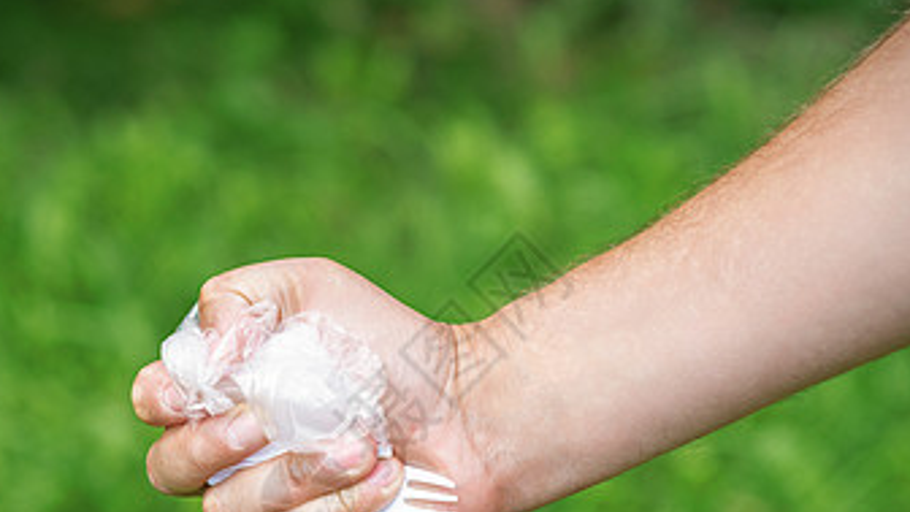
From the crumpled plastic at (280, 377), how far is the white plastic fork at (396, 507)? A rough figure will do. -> 6 cm
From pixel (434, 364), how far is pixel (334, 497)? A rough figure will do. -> 6 cm
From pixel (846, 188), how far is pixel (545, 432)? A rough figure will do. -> 12 cm
